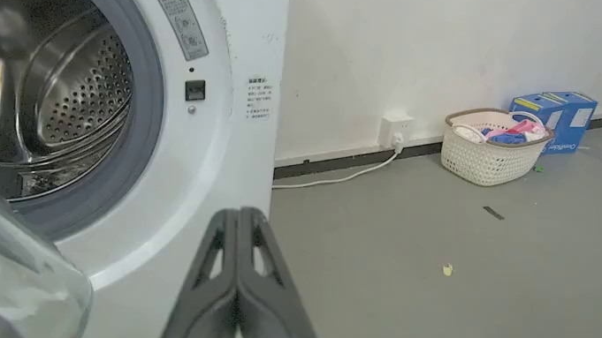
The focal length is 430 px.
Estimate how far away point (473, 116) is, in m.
1.369
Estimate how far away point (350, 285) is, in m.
0.902
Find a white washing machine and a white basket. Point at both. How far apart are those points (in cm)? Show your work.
White washing machine: pixel (59, 13), depth ≈ 69.1 cm
White basket: pixel (491, 163), depth ≈ 123.2 cm
Gap in the image plane ≈ 102.5 cm
Depth gap = 123.2 - 69.1 = 54.1 cm
Straight-line distance = √(gap in the image plane² + depth gap²) = √(102.5² + 54.1²) = 115.9 cm
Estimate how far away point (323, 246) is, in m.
1.003
